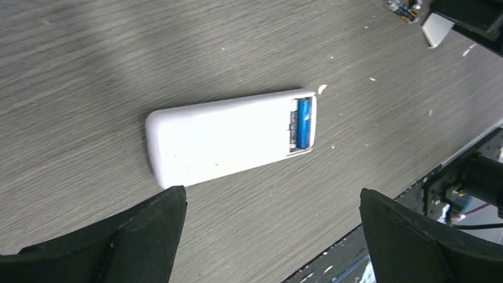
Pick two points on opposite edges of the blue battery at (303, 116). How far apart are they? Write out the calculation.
Real span ≈ 4.2 cm
Opposite edges: (302, 148), (305, 99)
Apparent span = sqrt((305 - 302)^2 + (148 - 99)^2) = 49 px
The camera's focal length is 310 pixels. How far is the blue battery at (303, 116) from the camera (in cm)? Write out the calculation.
Depth = focal length * real span / apparent span = 310 * 4.2 / 49 = 26.6 cm
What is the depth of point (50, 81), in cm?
16.3
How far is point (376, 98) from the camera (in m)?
0.312
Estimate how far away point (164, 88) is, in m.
0.196
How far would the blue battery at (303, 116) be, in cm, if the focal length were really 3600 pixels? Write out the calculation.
Depth = focal length * real span / apparent span = 3600 * 4.2 / 49 = 308.6 cm
